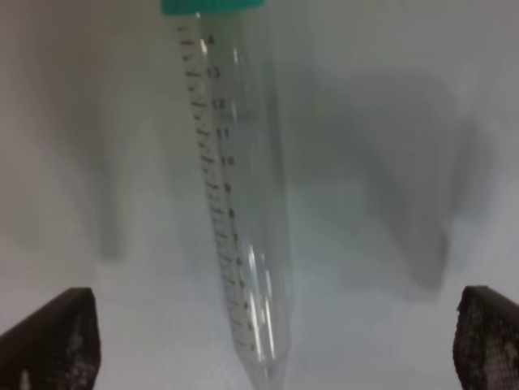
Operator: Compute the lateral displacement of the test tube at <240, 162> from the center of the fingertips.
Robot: 0.4 in to the left, approximately.
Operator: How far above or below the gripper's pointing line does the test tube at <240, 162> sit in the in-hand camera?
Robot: Moving 1.3 in up aligns it.
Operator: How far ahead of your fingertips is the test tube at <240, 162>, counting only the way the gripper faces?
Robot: Roughly 1.0 in ahead of the tips.
